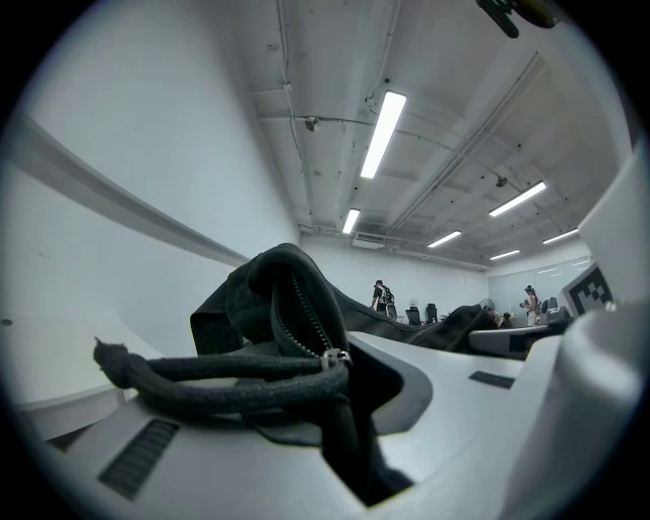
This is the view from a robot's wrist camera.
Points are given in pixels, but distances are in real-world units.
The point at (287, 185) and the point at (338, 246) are 2.62 m apart.
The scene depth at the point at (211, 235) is 1.17 m.
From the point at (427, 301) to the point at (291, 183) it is 5.26 m.
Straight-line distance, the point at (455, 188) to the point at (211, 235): 4.09 m.
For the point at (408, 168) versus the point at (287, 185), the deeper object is the point at (287, 185).
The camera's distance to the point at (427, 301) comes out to 4.47 m.
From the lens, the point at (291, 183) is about 2.69 m away.
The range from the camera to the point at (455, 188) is 2.43 m.
